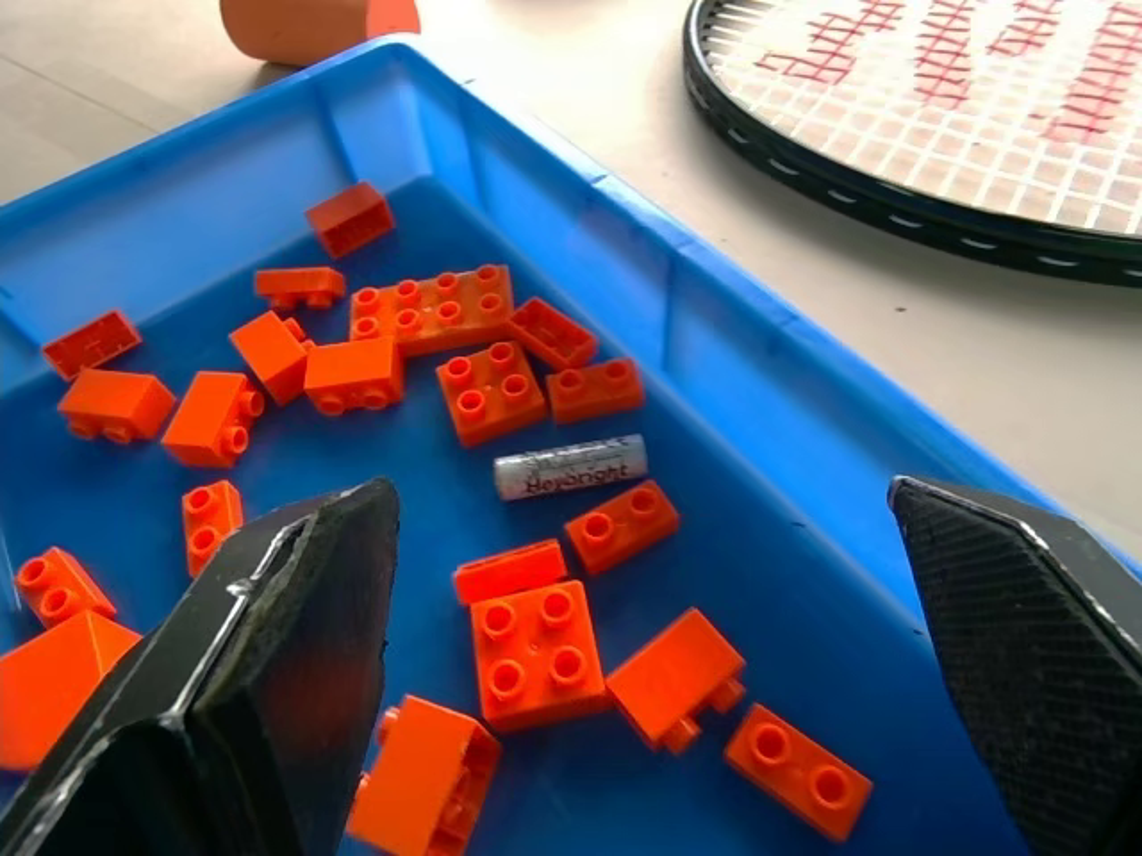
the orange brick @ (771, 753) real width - 14 mm
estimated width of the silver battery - 13 mm
